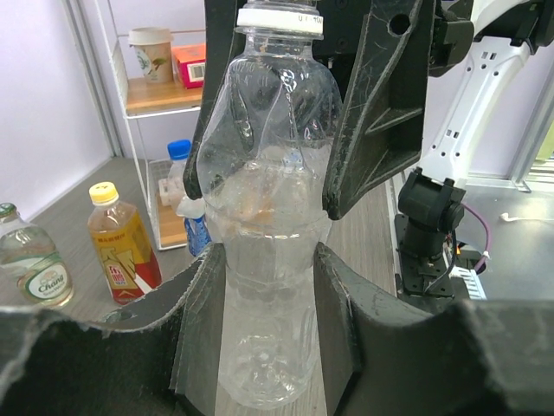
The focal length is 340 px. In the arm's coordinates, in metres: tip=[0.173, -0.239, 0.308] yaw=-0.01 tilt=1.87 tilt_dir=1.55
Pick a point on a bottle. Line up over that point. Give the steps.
Bottle: pixel (264, 152)
Spot straight below the gripper: (270, 251)
Offset right in the picture: about 0.001 m
Offset up in the picture: about 0.000 m
Picture right, in the arm's axes = (cos(yaw), sin(yaw)) = (cos(-0.01), sin(-0.01)) = (1.000, -0.010)
Picture up, in the arm's axes = (-sin(yaw), cos(yaw)) = (0.010, 1.000)
Move = offset right * picture right + offset up * picture up = 0.001 * (1.000, -0.010) + 0.000 * (0.010, 1.000) = (0.001, 0.000) m
Target = tip + move = (0.173, -0.239) + (0.001, 0.000) = (0.174, -0.239) m
Length of the move = sqrt(0.001^2 + 0.000^2) = 0.001 m
Already lined up (within 0.02 m)? 0.001 < 0.02, so yes
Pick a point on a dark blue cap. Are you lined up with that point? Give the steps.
Dark blue cap: pixel (179, 149)
Spot straight below the gripper: (270, 251)
Offset right in the picture: about -0.119 m
Offset up in the picture: about 0.278 m
Picture right, in the arm's axes = (cos(yaw), sin(yaw)) = (cos(-0.01), sin(-0.01)) = (1.000, -0.010)
Picture up, in the arm's axes = (-sin(yaw), cos(yaw)) = (0.010, 1.000)
Move = offset right * picture right + offset up * picture up = -0.119 * (1.000, -0.010) + 0.278 * (0.010, 1.000) = (-0.116, 0.279) m
Target = tip + move = (0.173, -0.239) + (-0.116, 0.279) = (0.057, 0.040) m
Length of the move = sqrt((-0.116)^2 + 0.279^2) = 0.302 m
Lined up (within 0.02 m)? 0.302 >= 0.02, so no
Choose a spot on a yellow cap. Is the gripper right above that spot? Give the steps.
Yellow cap: pixel (102, 192)
Spot straight below the gripper: (270, 251)
Offset right in the picture: about -0.212 m
Offset up in the picture: about 0.242 m
Picture right, in the arm's axes = (cos(yaw), sin(yaw)) = (cos(-0.01), sin(-0.01)) = (1.000, -0.010)
Picture up, in the arm's axes = (-sin(yaw), cos(yaw)) = (0.010, 1.000)
Move = offset right * picture right + offset up * picture up = -0.212 * (1.000, -0.010) + 0.242 * (0.010, 1.000) = (-0.210, 0.244) m
Target = tip + move = (0.173, -0.239) + (-0.210, 0.244) = (-0.037, 0.005) m
Length of the move = sqrt((-0.210)^2 + 0.244^2) = 0.322 m
Lined up (within 0.02 m)? 0.322 >= 0.02, so no
